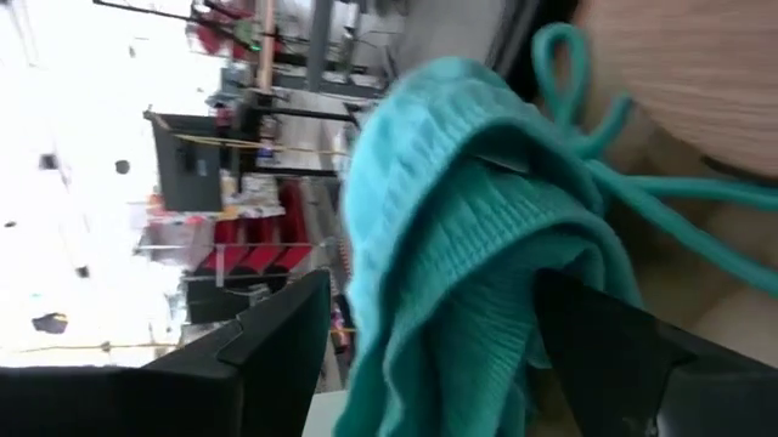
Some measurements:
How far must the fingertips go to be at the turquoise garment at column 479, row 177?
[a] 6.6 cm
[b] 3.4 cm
b
